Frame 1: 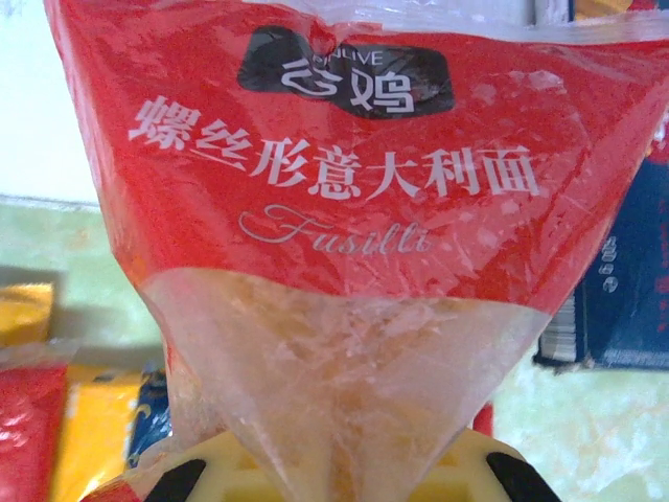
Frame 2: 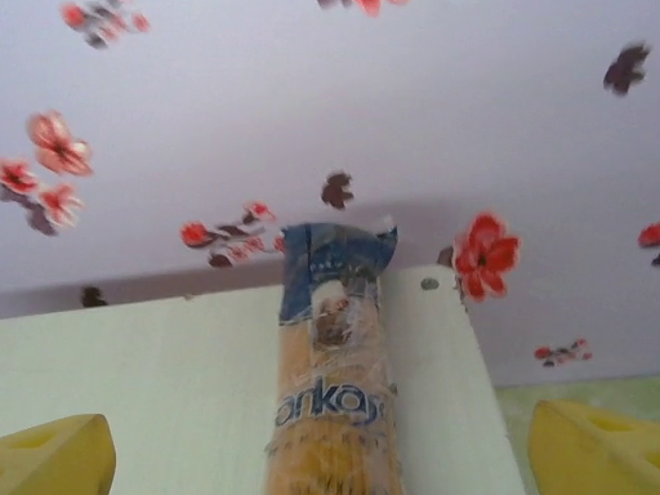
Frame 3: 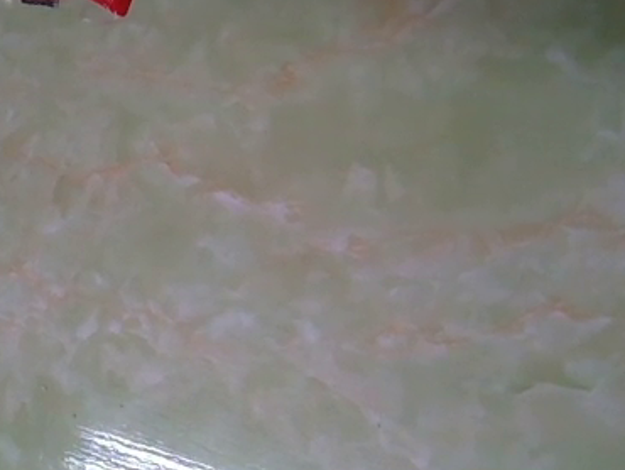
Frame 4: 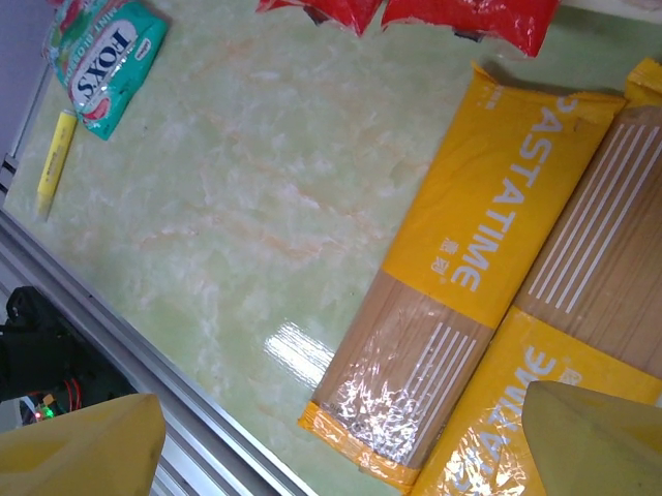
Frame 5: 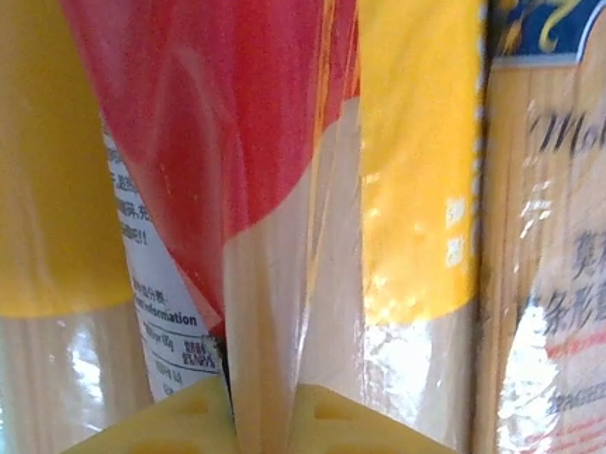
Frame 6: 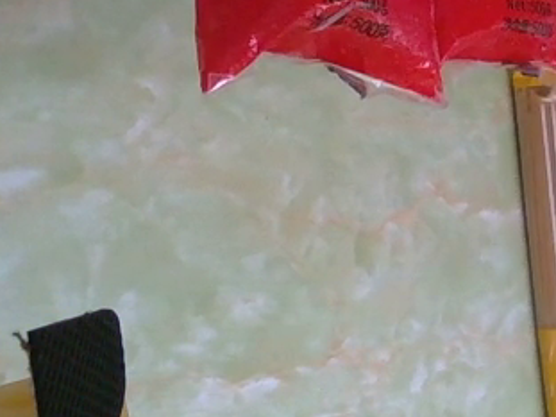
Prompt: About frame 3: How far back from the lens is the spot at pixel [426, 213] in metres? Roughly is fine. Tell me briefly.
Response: Depth: 0.27 m.

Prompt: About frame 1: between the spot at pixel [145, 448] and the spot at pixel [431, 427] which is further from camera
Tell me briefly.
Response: It would be the spot at pixel [145, 448].

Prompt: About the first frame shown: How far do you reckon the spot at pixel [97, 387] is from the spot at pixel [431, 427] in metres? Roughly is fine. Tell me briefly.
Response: roughly 0.20 m

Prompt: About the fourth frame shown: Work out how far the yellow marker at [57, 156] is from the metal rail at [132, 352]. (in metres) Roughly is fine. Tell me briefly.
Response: I'd say 0.24 m.

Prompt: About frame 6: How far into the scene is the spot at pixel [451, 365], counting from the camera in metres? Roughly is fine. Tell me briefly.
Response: Depth: 0.34 m.

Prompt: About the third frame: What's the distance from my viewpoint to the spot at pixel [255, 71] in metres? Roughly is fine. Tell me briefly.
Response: It's 0.29 m away.

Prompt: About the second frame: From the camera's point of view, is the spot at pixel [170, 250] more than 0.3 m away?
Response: yes

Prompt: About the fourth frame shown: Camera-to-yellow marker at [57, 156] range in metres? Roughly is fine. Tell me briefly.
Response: Looks like 0.45 m.

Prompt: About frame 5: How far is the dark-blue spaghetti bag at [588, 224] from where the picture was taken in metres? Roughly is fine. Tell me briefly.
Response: Roughly 0.18 m from the viewpoint.

